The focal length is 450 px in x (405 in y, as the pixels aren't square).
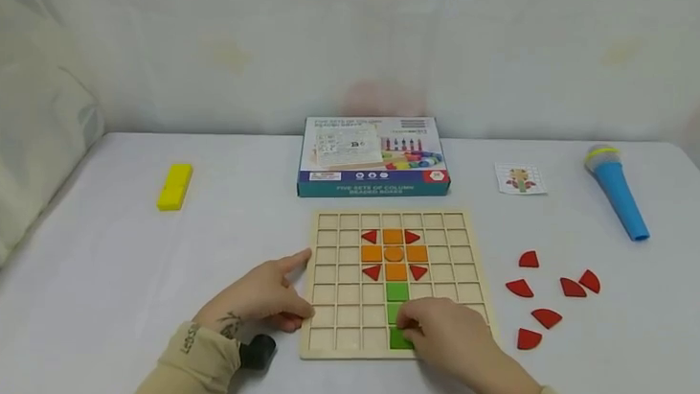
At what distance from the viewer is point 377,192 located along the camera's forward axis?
67.5cm

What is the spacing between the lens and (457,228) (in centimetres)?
63.6

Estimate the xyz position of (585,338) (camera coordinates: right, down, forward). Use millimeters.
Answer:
(272, 178, 536)

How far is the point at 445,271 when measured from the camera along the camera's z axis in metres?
0.593

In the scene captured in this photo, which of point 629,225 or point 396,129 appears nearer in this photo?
point 629,225

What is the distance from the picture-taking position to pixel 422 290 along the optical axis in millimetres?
574

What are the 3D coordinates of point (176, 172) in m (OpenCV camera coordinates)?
(-0.276, -0.044, 0.724)

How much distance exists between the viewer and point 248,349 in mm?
515

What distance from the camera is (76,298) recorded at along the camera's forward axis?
0.583 meters

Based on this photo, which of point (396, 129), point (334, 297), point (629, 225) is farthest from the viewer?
point (396, 129)

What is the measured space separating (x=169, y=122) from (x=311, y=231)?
39.6cm

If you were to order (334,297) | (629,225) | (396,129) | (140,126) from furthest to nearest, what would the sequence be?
(140,126) → (396,129) → (629,225) → (334,297)

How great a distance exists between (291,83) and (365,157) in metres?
0.188

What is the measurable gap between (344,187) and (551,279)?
0.310m

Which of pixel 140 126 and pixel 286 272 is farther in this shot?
pixel 140 126

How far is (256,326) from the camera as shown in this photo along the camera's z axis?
0.527 metres

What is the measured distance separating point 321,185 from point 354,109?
0.191 metres

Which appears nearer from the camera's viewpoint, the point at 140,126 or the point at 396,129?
the point at 396,129

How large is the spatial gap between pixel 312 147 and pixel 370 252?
21.7 cm

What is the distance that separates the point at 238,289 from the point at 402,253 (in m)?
0.223

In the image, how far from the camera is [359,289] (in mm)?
577

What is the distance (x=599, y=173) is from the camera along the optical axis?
0.691 m

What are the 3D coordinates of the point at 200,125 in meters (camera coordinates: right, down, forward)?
(-0.275, -0.147, 0.826)
